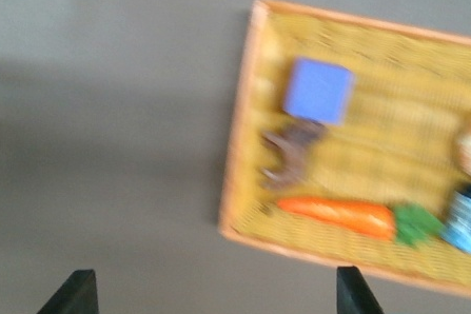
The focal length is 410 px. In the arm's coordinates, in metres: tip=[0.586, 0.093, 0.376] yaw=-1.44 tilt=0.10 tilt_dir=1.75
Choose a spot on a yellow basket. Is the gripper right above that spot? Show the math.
Yellow basket: pixel (423, 78)
Going straight down, the gripper lands at: (263, 139)
Offset right in the picture ≈ 0.194 m
Offset up in the picture ≈ 0.072 m
Picture right, in the arm's axes = (cos(yaw), sin(yaw)) = (cos(-1.44), sin(-1.44)) = (0.130, -0.991)
Picture up, in the arm's axes = (-sin(yaw), cos(yaw)) = (0.991, 0.130)
Move = offset right × picture right + offset up × picture up = 0.194 × (0.130, -0.991) + 0.072 × (0.991, 0.130) = (0.097, -0.183) m
New position = tip + move = (0.586, 0.093) + (0.097, -0.183) = (0.683, -0.090) m
Length of the move = √(0.097² + (-0.183)²) = 0.207 m
Lined up (within 0.02 m)? 0.207 ≥ 0.02, so no
